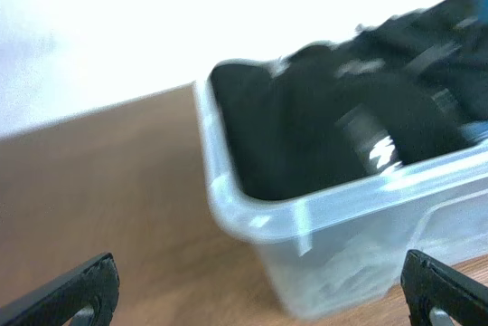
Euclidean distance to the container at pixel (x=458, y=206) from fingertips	0.118 meters
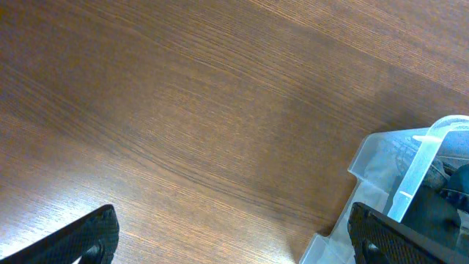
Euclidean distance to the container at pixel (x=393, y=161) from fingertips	0.266 meters
